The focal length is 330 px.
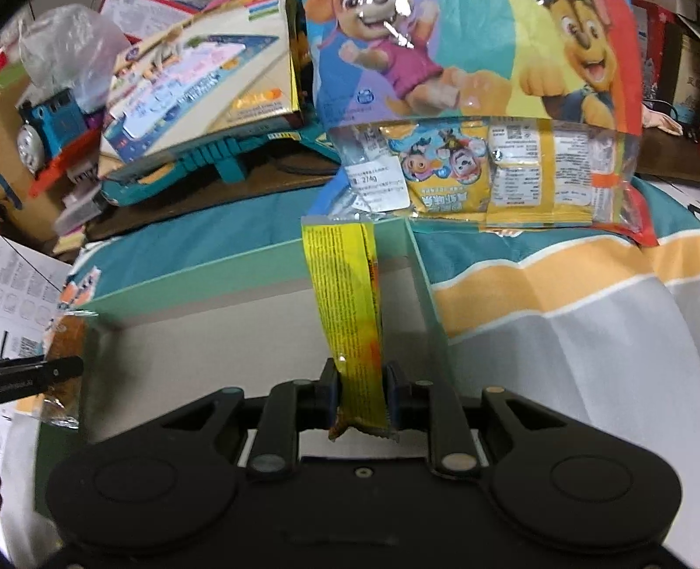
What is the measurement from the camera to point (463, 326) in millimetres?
232

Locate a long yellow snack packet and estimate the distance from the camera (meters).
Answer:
(347, 307), 0.116 meters

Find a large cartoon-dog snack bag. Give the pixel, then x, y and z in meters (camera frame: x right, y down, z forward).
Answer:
(482,109), at (0.097, -0.145, 0.221)

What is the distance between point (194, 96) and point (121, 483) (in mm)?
425

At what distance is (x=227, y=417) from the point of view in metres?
0.072

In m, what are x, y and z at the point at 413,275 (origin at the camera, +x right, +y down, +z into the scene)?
(0.041, -0.011, 0.260)

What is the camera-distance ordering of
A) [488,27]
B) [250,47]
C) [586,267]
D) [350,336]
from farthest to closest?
[250,47]
[586,267]
[488,27]
[350,336]

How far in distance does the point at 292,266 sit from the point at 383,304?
0.261 feet

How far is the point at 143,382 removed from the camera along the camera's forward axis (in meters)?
0.251

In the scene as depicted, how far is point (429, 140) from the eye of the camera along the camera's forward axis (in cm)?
26.1

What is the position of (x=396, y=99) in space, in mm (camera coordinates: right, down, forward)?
(29, -162, 243)

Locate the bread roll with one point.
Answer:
(61, 345)

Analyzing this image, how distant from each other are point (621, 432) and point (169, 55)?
64.9cm

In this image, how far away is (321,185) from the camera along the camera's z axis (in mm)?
374

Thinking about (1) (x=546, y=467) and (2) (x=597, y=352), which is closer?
(1) (x=546, y=467)

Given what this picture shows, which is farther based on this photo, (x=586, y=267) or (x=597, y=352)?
(x=586, y=267)

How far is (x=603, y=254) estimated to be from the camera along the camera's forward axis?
0.224m

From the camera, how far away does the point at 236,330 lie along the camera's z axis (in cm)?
26.8

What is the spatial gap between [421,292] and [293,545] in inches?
7.72

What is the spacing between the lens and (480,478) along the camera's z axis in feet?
0.167
